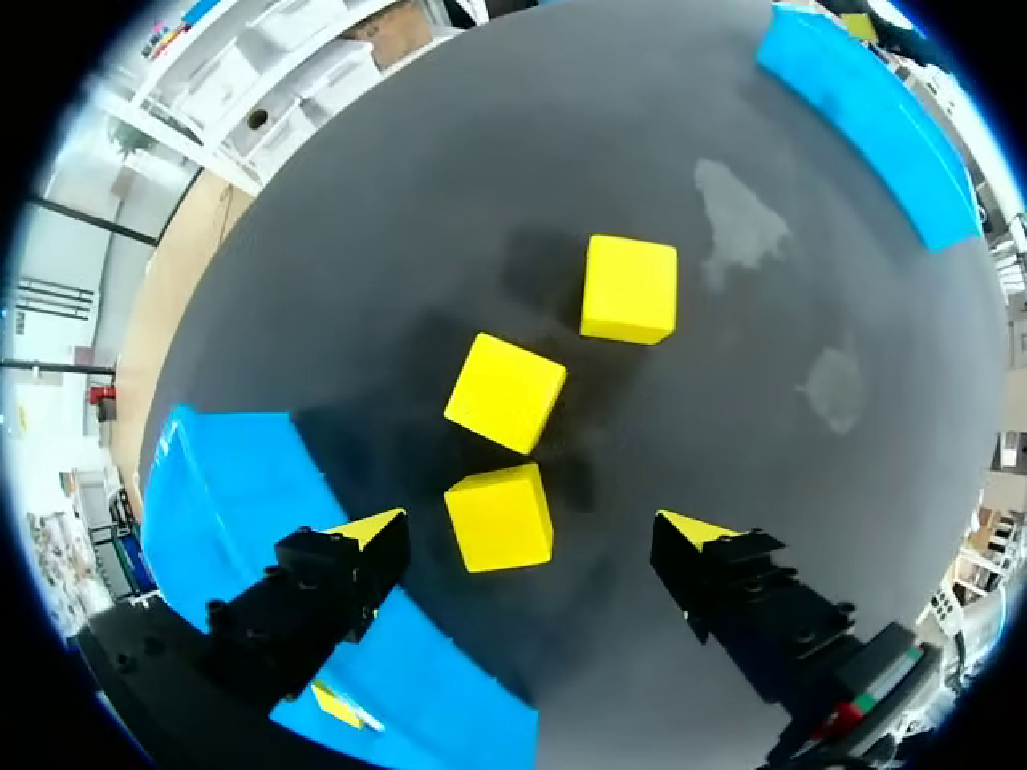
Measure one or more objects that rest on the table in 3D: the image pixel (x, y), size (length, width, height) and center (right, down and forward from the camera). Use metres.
- yellow cube: [631, 284], [0.033, 0.031, 0.030], [0.040, -0.032, 0.116] m

